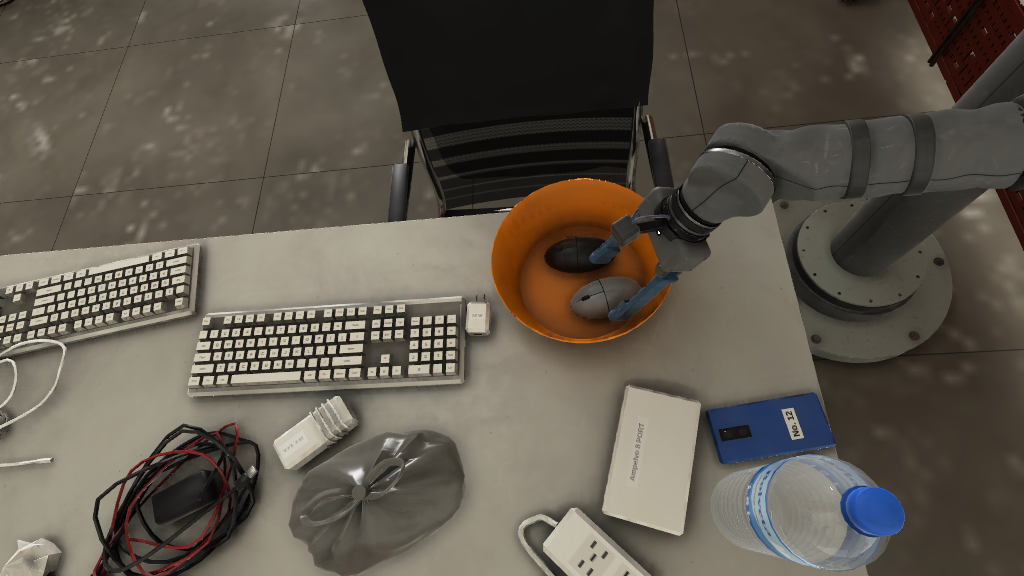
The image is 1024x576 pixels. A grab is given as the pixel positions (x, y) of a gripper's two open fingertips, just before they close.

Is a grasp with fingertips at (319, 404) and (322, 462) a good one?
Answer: Yes

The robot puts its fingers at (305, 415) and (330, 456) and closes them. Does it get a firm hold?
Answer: Yes

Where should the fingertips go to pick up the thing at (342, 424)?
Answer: [[310, 408], [329, 459]]

